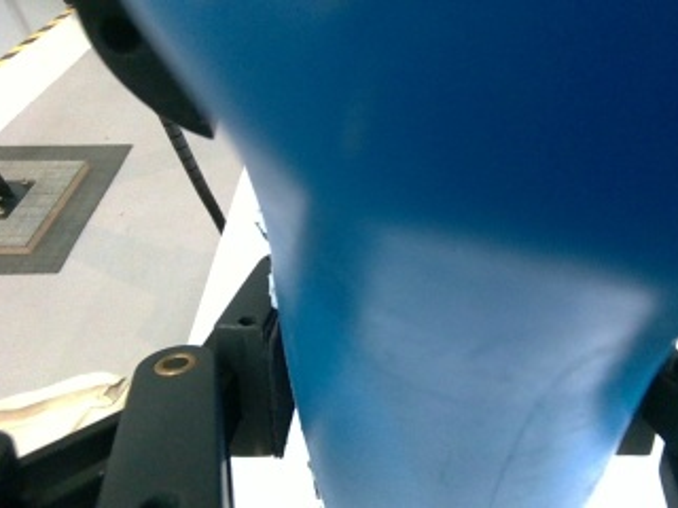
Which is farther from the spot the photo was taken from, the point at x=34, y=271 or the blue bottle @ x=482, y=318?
the point at x=34, y=271
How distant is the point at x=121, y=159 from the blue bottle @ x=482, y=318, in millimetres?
1599 mm
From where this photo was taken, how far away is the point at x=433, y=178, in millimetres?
46 mm
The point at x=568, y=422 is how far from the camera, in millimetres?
65 mm
